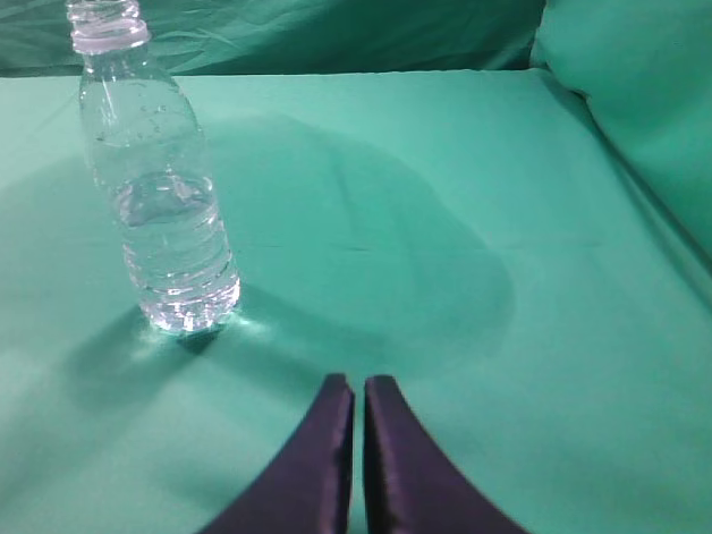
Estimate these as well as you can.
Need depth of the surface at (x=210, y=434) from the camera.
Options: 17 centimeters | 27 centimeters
27 centimeters
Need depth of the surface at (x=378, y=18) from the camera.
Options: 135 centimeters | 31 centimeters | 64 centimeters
64 centimeters
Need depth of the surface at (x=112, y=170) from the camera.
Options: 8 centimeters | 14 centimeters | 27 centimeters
27 centimeters
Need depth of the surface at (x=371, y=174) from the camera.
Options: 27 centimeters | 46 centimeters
46 centimeters
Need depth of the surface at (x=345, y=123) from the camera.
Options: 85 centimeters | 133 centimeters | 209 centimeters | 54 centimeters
54 centimeters
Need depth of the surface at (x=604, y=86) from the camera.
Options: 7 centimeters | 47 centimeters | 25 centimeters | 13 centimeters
47 centimeters
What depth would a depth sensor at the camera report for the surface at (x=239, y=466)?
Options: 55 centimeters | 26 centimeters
26 centimeters
